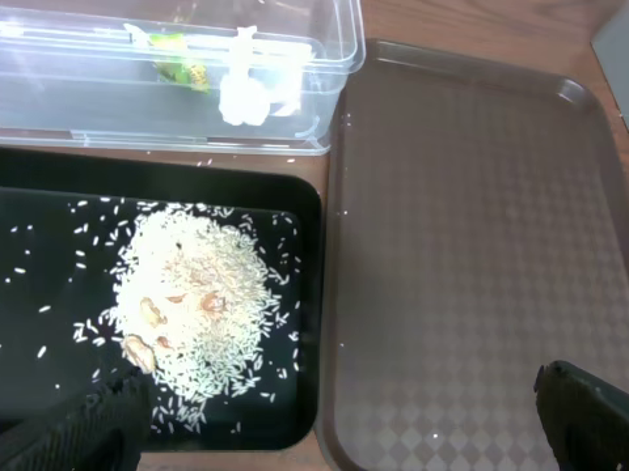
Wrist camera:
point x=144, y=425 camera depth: 3.8 inches
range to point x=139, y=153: 14.1 inches
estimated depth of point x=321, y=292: 12.3 inches
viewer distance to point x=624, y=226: 15.7 inches
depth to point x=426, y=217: 14.6 inches
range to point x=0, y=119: 13.5 inches
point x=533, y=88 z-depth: 18.2 inches
